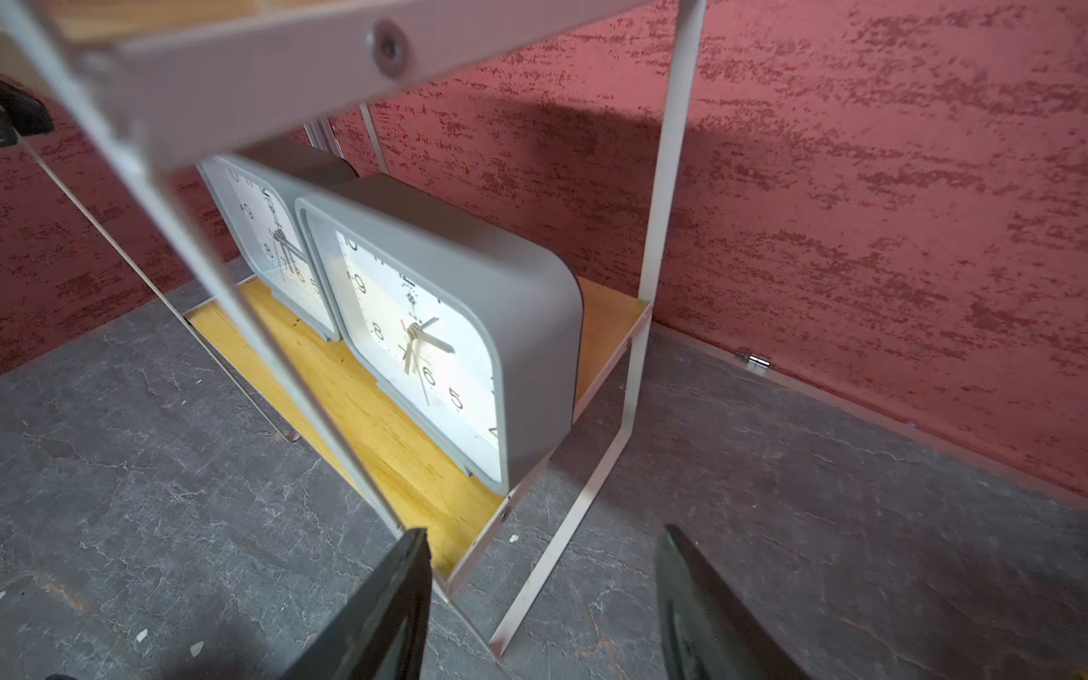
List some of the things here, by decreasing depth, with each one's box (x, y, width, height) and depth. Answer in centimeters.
1. gray square clock: [199, 138, 158, 203]; 23.4 cm
2. gray square clock: [296, 175, 287, 319]; 20.2 cm
3. white metal shelf rack: [0, 0, 706, 657]; 4.7 cm

